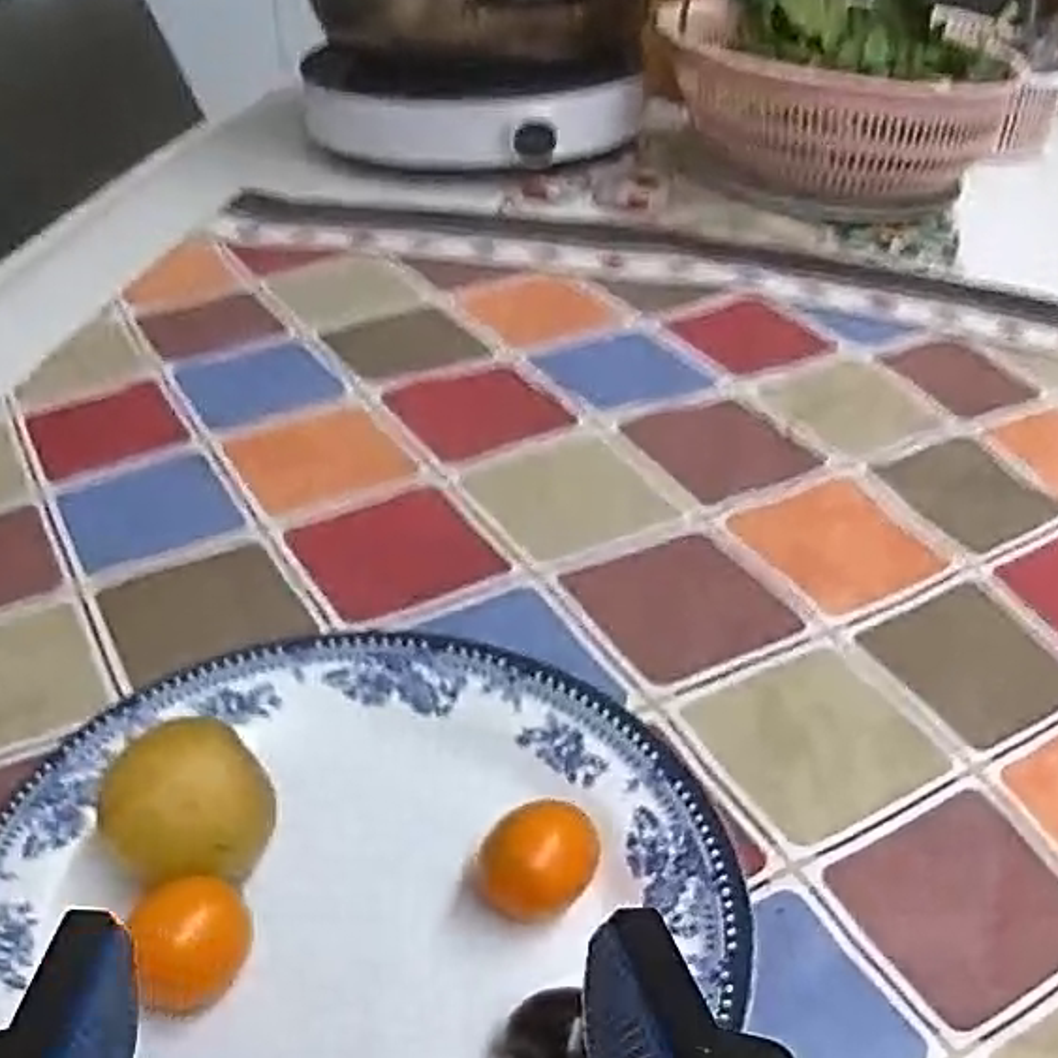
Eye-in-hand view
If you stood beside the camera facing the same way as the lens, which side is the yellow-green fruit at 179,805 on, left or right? left
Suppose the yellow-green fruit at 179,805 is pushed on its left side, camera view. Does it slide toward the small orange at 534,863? yes
